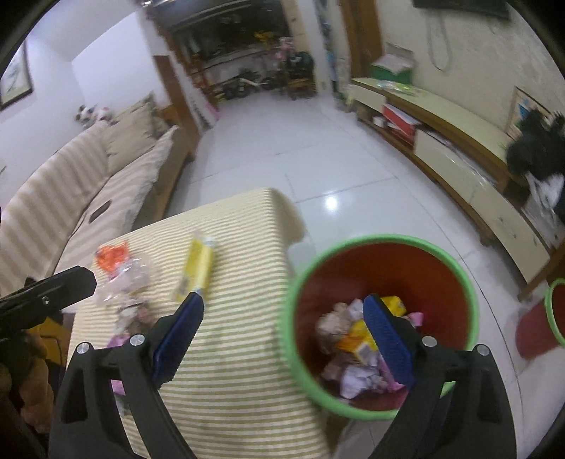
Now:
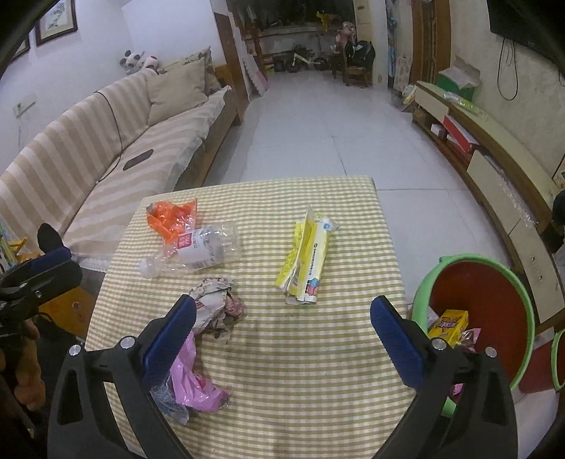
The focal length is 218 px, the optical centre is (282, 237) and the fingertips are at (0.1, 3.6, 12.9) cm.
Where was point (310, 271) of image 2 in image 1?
[197, 282]
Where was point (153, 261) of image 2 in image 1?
[101, 294]
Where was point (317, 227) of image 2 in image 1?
[203, 245]
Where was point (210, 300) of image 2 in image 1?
[127, 312]
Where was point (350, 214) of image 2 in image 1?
[243, 227]
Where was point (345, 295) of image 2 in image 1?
[229, 298]
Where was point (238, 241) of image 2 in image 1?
[155, 268]
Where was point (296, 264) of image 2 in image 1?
[182, 279]
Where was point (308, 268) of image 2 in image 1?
[195, 280]
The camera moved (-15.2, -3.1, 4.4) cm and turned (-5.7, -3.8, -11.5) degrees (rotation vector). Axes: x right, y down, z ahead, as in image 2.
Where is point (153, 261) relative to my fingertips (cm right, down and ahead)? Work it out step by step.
In image 1: (101, 294)
Lens distortion: too large to triangulate
Estimated depth ≈ 29.4 cm
Right of the camera ≈ -20.2 cm
Down from the camera ≈ 3.7 cm
Offset = (right, down, depth) − fingertips = (-20.2, 3.7, 29.4) − (0.1, 3.6, 12.9) = (-20.3, 0.1, 16.5) cm
Between the fingers? no
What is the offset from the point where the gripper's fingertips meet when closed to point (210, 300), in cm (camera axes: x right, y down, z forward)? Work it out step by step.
In image 1: (127, 312)
Lens distortion: too large to triangulate
Estimated depth ≈ 22.9 cm
Right of the camera ≈ -8.2 cm
Down from the camera ≈ 7.1 cm
Offset = (right, down, depth) − fingertips = (-8.2, 7.1, 22.9) − (0.1, 3.6, 12.9) = (-8.3, 3.5, 10.0) cm
Between the fingers? no
